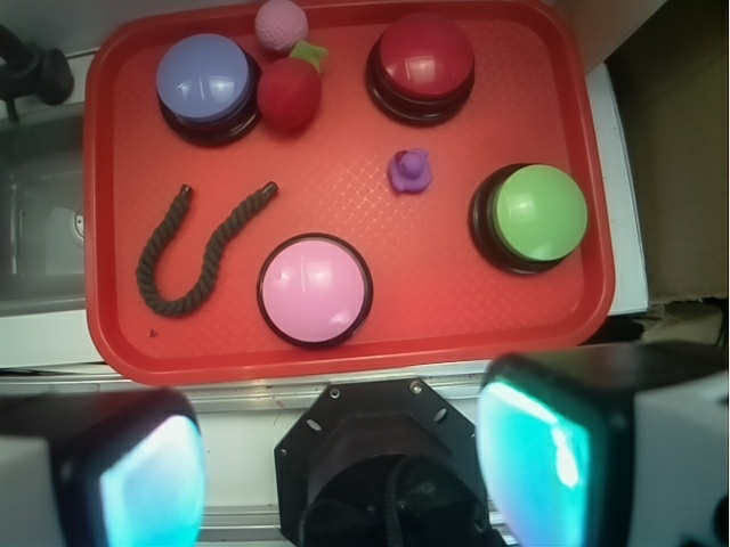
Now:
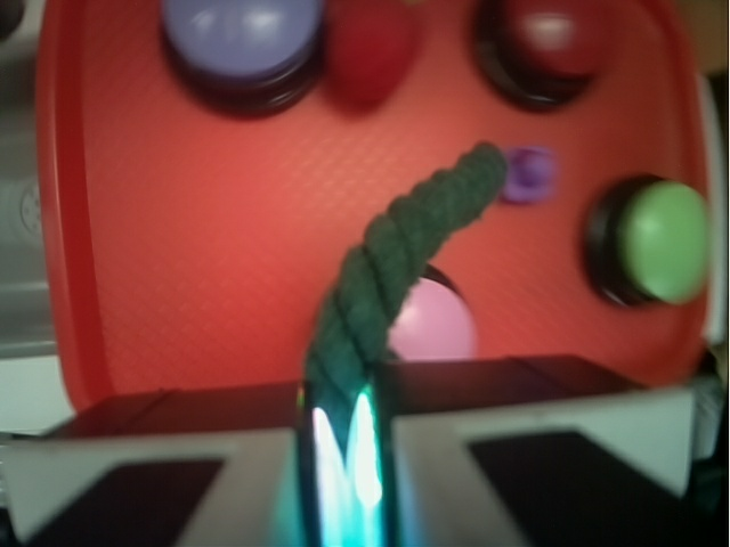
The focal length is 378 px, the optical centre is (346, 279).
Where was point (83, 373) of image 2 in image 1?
[100, 315]
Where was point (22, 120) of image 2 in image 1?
[76, 155]
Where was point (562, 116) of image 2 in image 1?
[447, 128]
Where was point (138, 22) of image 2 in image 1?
[149, 91]
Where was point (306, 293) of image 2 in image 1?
[252, 263]
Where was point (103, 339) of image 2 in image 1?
[116, 296]
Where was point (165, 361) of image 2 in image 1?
[156, 312]
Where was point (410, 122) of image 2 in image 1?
[325, 142]
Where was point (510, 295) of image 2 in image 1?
[411, 265]
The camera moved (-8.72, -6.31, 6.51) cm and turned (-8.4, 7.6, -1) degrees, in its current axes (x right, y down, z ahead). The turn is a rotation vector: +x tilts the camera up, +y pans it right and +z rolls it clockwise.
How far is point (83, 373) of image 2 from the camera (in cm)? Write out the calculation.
Same point in image 1: (100, 315)
Lens distortion: too large to triangulate
Depth ≈ 18.6 cm
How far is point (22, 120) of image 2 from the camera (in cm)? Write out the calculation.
Same point in image 1: (76, 155)
Lens distortion: too large to triangulate
Depth ≈ 19.0 cm
